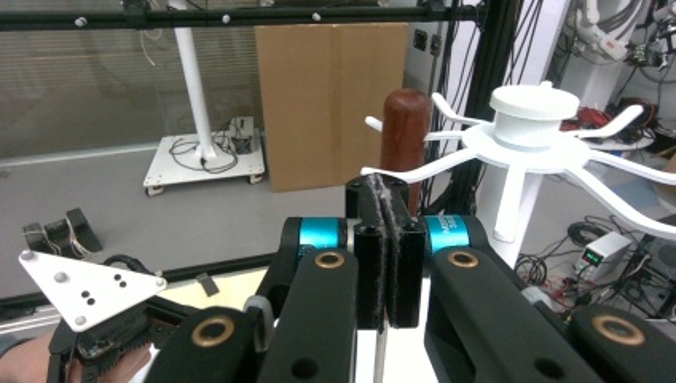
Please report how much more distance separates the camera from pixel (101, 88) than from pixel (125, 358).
1.90 meters.
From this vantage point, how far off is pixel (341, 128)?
1.91 meters.
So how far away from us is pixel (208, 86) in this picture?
2.31 meters.
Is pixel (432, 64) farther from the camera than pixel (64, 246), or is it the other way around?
Pixel (432, 64).
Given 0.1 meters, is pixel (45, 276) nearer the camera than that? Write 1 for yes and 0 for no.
0
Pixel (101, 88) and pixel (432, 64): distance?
2.07 meters.
